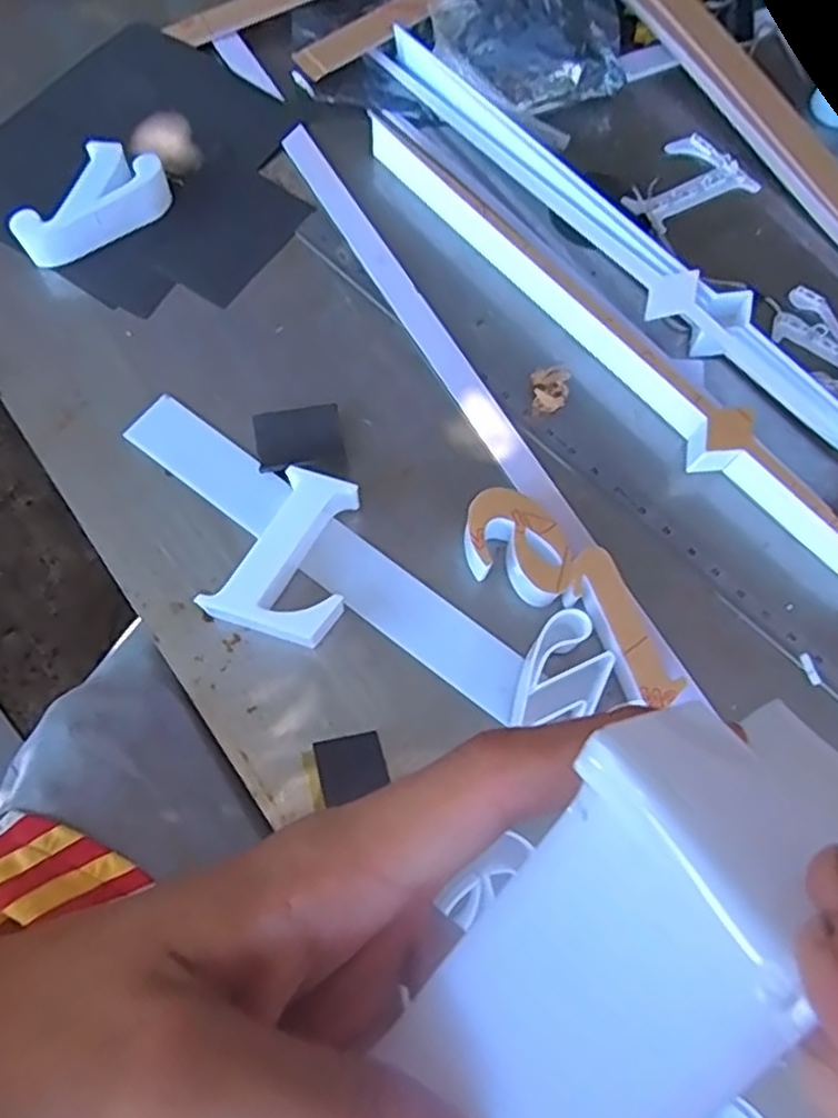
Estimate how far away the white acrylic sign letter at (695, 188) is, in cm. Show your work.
Edges: (730, 155), (659, 237)
Real size ~ 10.6 cm
Size in pixels = sqrt((730 - 659)**2 + (237 - 155)**2) = 108 px
Focal length ~ 740 px
Depth = focal length * real size / size in pixels = 740 * 10.6 / 108 = 72.6 cm
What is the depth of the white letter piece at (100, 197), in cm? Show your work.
Edges: (12, 235), (160, 161)
Real size ~ 14.6 cm
Size in pixels = sqrt((160 - 12)**2 + (235 - 161)**2) = 165 px
Depth = focal length * real size / size in pixels = 740 * 14.6 / 165 = 65.5 cm
